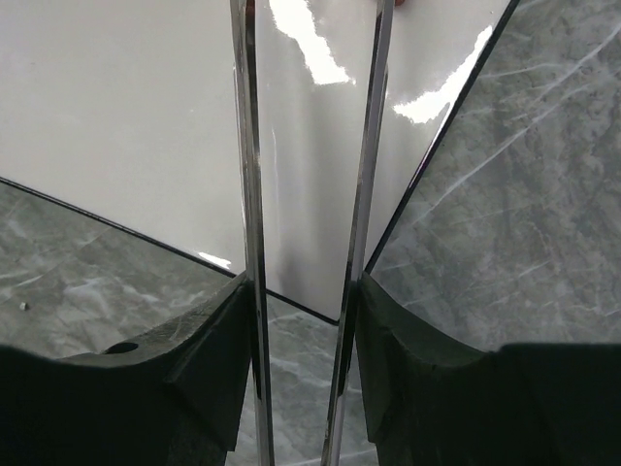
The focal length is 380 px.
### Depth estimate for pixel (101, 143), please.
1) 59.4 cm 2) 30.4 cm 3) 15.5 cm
3

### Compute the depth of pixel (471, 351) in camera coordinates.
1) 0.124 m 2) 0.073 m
2

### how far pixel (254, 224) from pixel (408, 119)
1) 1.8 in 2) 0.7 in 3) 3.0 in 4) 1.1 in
3

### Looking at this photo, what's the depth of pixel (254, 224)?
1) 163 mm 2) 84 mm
1

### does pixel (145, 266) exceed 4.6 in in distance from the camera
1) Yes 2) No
1

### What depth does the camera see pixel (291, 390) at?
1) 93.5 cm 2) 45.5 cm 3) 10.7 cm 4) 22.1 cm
4

